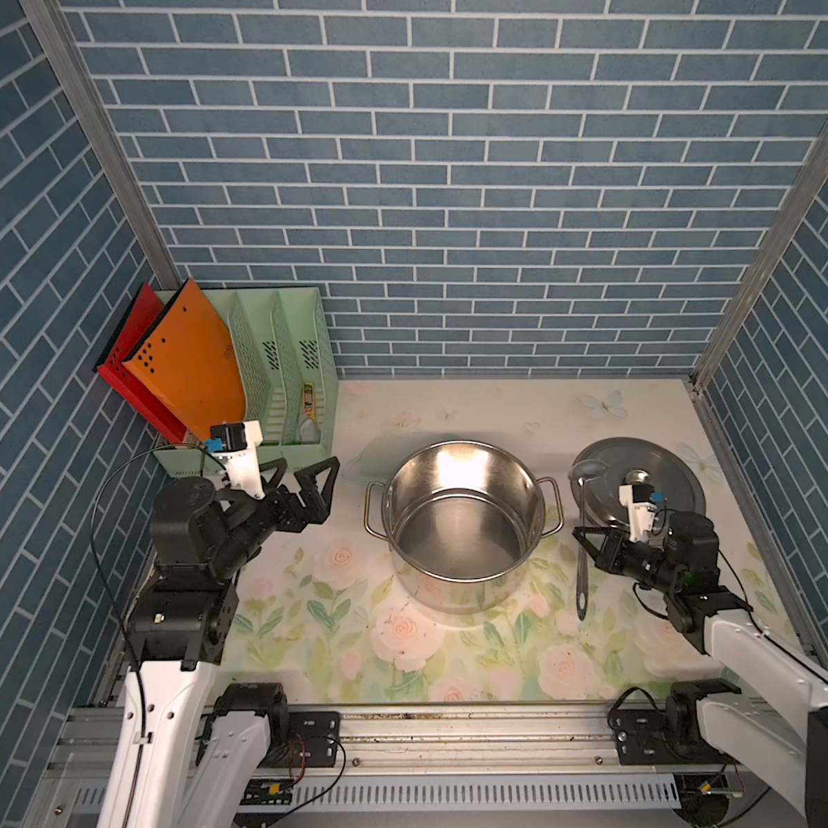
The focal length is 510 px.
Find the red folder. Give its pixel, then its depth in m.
(147, 306), 0.917 m
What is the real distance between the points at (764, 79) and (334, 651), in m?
1.132
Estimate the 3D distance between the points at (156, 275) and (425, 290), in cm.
53.6
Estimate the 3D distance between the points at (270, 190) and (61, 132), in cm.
30.3
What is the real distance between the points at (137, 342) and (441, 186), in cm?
58.5
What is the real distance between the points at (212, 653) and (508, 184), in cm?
84.1
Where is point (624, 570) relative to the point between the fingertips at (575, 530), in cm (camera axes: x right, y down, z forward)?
5.0, 4.0, -9.1
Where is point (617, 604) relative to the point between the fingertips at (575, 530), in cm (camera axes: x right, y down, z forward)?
8.2, 13.5, 2.9
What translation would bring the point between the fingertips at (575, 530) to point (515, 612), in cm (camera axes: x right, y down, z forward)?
-9.8, 14.3, 1.5
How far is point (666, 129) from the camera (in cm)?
84.0
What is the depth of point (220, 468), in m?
0.563
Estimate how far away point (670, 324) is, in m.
1.156
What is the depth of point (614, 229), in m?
0.977
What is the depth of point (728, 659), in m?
0.585
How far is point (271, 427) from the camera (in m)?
1.132
